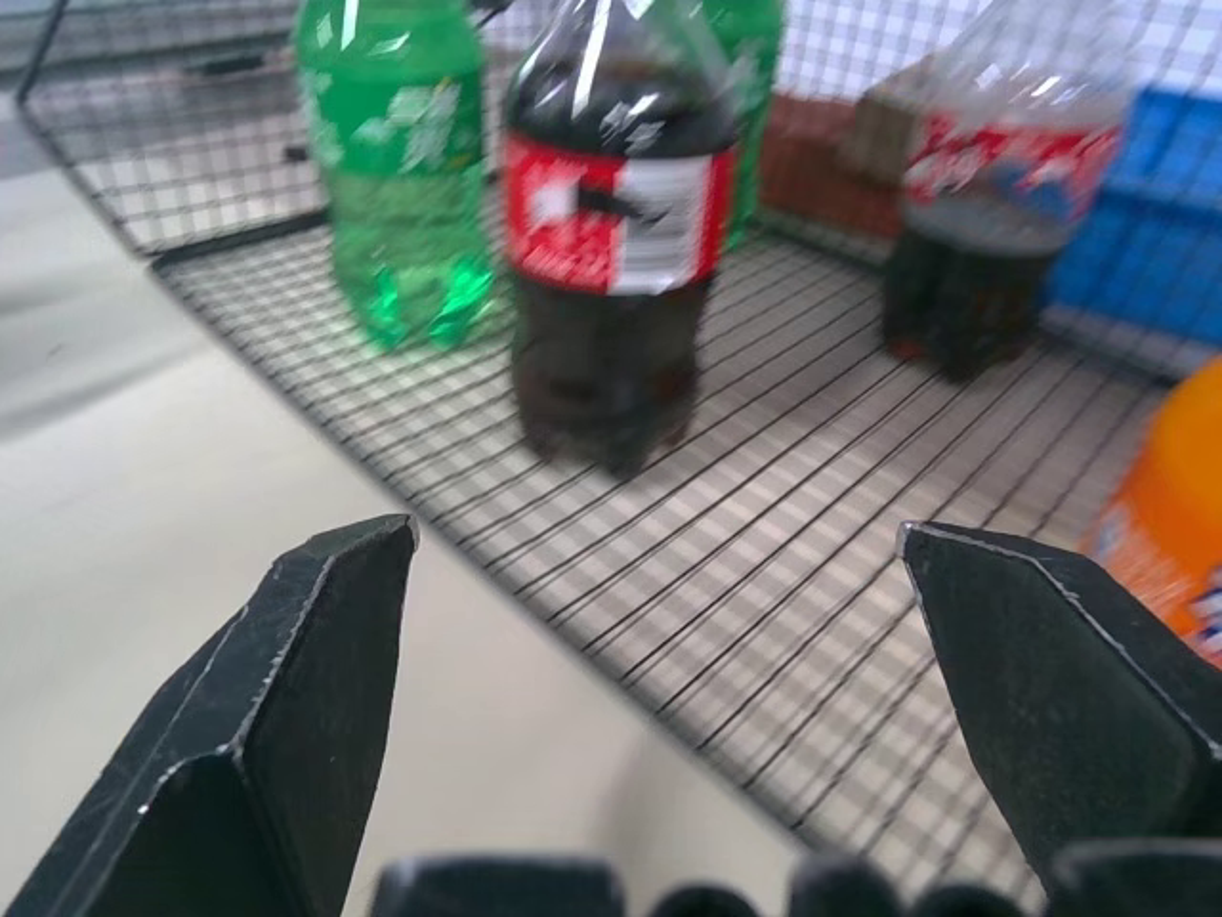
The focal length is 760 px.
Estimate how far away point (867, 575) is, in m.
0.216
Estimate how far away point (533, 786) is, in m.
0.164
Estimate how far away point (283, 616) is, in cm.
6.7
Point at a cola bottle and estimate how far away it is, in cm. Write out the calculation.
Location: (1028, 100)
Edge pixels: (911, 159), (1089, 204)
Span in the image = sqrt((1089 - 911)^2 + (204 - 159)^2) = 184 px
Physical span ≈ 5.9 cm
Depth = focal length * physical span / span in the image = 760 * 5.9 / 184 = 24.4 cm
